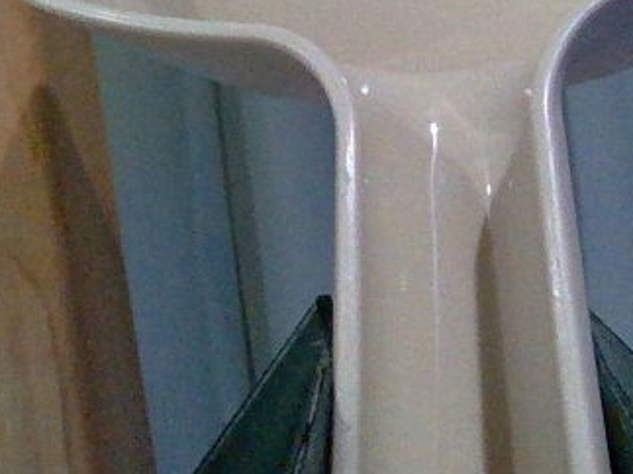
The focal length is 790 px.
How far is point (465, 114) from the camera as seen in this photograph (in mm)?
103

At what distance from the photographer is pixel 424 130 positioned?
10.2 centimetres

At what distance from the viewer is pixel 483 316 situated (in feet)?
0.310

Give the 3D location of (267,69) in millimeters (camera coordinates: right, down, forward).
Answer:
(-7, -25, 114)

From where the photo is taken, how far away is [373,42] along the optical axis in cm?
17.2

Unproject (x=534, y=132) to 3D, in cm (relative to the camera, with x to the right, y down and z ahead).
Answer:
(2.5, -1.2, 8.7)

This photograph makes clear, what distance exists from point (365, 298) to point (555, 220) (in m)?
0.023

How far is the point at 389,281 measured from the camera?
0.092m

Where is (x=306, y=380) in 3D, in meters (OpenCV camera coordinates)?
(-0.001, 0.014, 0.082)

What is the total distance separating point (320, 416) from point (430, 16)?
11.6cm

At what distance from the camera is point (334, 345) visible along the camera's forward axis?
0.085 meters

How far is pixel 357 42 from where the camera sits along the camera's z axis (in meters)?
0.173

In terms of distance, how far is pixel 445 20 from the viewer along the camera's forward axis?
16.9 cm

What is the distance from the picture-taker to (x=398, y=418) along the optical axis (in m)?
0.087

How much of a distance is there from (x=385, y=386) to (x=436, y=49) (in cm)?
10.0

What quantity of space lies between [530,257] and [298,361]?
0.028 metres
